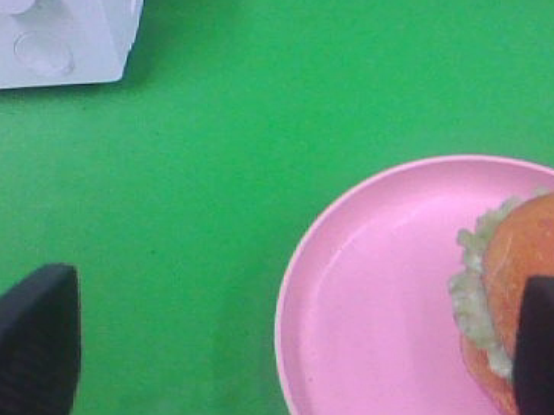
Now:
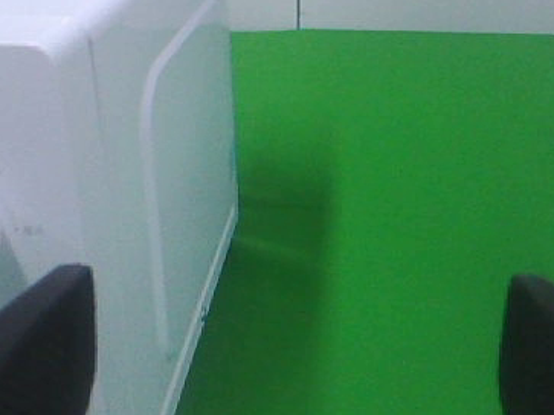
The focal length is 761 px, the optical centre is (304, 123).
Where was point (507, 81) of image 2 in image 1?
out of view
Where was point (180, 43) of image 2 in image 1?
out of view
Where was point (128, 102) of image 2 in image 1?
out of view
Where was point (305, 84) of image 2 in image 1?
out of view
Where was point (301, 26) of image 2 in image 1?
out of view
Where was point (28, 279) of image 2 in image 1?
out of view
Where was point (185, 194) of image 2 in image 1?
out of view
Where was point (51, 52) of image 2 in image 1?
out of view
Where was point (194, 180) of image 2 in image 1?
out of view
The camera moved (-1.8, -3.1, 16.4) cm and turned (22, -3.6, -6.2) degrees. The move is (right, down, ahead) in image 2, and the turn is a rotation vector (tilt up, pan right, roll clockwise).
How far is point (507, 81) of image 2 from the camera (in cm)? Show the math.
Same point in image 1: out of view, so can't triangulate
Depth ≈ 85.4 cm
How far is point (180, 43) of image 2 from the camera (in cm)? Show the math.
Same point in image 1: out of view, so can't triangulate
Depth ≈ 38.6 cm
